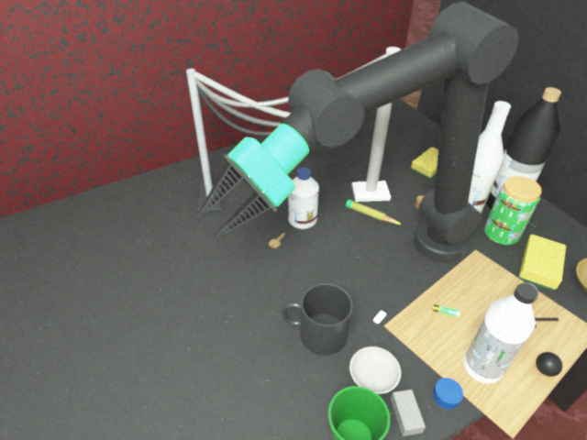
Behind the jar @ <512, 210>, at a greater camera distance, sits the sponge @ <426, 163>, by 9.6 inches.
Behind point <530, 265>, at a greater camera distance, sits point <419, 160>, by 10.5 inches.
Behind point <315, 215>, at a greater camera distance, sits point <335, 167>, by 6.8 inches.
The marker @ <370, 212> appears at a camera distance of 44.1 inches.
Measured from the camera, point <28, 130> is 40.3 inches away.
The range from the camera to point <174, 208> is 45.1 inches.
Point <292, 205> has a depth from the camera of 41.9 inches.
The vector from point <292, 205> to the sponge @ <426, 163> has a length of 16.3 inches.
